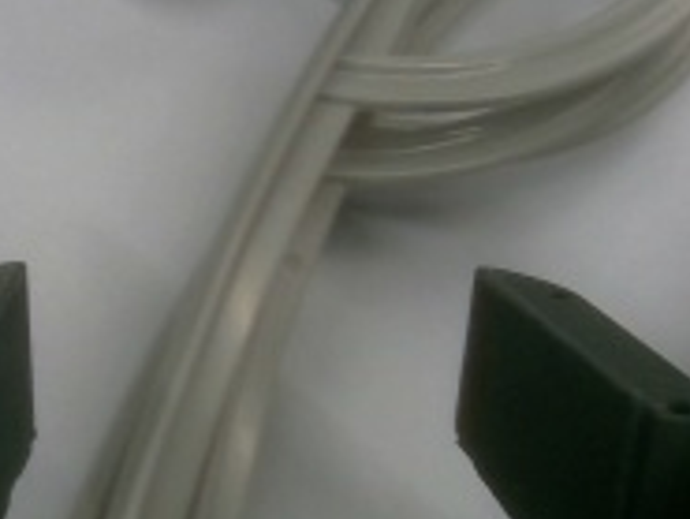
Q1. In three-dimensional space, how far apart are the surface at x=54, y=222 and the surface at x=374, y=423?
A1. 0.067 metres.

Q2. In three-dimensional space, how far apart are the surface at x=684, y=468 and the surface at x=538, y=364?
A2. 0.017 metres.

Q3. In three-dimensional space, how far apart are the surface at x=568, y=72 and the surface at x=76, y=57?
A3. 0.091 metres.

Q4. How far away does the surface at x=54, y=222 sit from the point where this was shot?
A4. 0.140 metres.

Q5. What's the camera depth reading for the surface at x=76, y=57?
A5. 0.152 metres.

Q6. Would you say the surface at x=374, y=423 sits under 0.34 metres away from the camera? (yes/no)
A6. Yes.

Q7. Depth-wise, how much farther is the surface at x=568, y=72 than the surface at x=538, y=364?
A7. 0.066 metres.

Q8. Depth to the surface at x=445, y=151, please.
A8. 0.152 metres.

